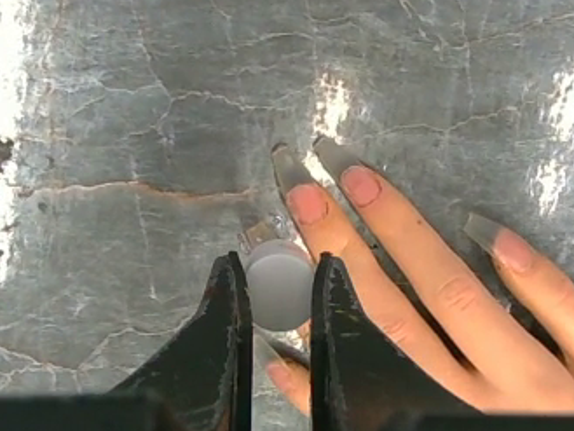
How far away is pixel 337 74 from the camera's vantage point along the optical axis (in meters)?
0.192

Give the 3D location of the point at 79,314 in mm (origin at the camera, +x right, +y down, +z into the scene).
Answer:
(-60, 29, 199)

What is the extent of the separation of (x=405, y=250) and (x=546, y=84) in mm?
68

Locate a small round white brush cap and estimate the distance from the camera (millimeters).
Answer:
(281,281), 138 millimeters

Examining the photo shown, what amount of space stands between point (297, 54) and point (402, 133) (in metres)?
0.040

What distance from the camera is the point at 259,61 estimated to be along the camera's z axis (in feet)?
0.612

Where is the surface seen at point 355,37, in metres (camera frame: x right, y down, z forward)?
(0.019, -0.050, 0.190)

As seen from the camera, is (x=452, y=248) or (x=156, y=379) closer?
(x=156, y=379)

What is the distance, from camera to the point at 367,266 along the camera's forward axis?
0.649 ft

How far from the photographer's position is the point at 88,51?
6.95 inches

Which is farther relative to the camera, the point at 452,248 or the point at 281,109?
the point at 452,248

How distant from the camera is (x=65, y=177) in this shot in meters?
0.186

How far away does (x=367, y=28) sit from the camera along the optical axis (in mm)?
190

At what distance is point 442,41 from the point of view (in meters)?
0.196

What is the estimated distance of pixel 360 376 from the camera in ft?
0.271

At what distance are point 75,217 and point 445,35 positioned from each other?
4.60 inches

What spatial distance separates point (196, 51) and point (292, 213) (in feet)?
0.172
